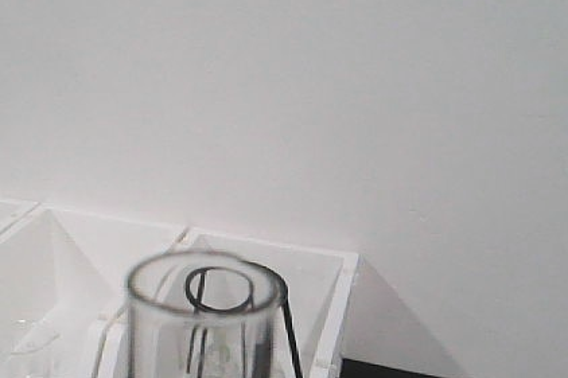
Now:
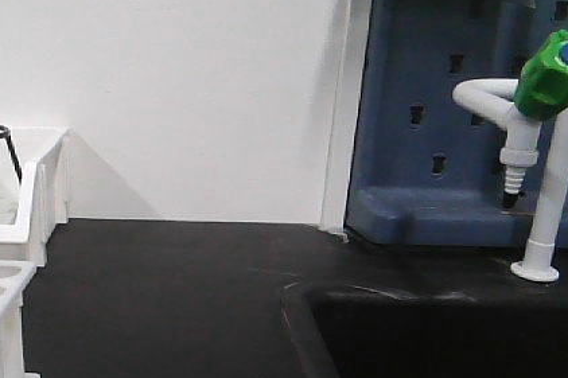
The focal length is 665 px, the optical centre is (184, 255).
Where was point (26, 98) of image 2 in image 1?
[308, 213]
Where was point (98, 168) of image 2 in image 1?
[392, 307]
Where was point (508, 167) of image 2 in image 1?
out of view
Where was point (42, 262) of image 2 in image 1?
out of view
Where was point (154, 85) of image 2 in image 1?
[496, 215]
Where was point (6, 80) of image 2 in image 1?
[285, 188]
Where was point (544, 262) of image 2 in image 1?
out of view
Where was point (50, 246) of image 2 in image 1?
out of view
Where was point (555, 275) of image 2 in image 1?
out of view
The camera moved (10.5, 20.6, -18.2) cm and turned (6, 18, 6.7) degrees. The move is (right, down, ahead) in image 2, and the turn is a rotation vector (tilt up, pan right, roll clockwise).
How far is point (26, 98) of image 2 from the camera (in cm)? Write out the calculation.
Same point in image 1: (308, 213)
Lens distortion: small
Without the rotation = (308, 213) rotated by (-6, -18, -6.7) degrees = (96, 281)
Shift in y = 281 - 98 = 183 px
Pixels from centre = 281 - 255 = 26 px
Depth = (focal length * move down - pixels from centre * move ahead) / shift = (665 * 20.6 - 26 * (-18.2)) / 183 = (13699 - (-473.2)) / 183 = 14172.2 / 183 = 77.4 cm
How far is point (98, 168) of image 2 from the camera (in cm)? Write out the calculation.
Same point in image 1: (392, 307)
Lens distortion: small
Without the rotation = (392, 307) rotated by (-6, -18, -6.7) degrees = (187, 362)
Shift in y = 362 - 168 = 194 px
Pixels from centre = 362 - 255 = 107 px
Depth = (focal length * move down - pixels from centre * move ahead) / shift = (665 * 20.6 - 107 * (-18.2)) / 194 = (13699 - (-1947.4)) / 194 = 15646.4 / 194 = 80.7 cm
